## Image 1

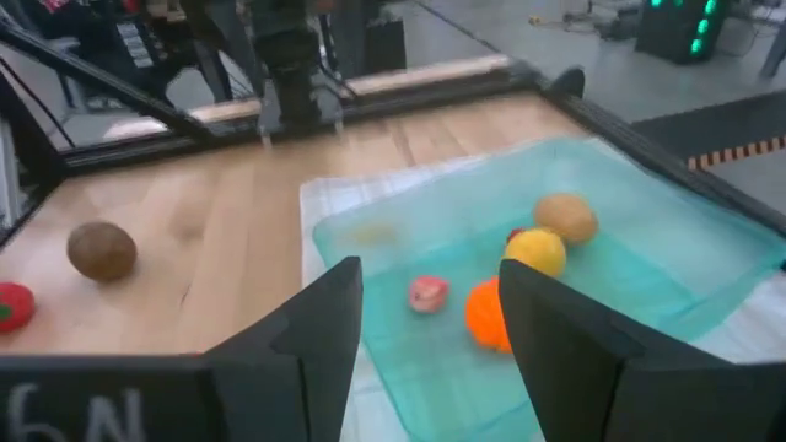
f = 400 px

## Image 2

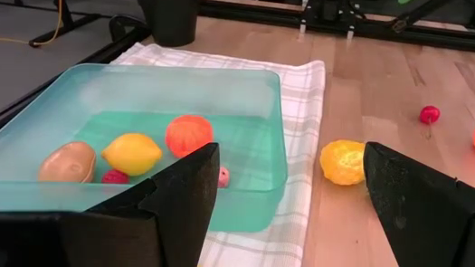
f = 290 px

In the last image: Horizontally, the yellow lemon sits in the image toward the left.
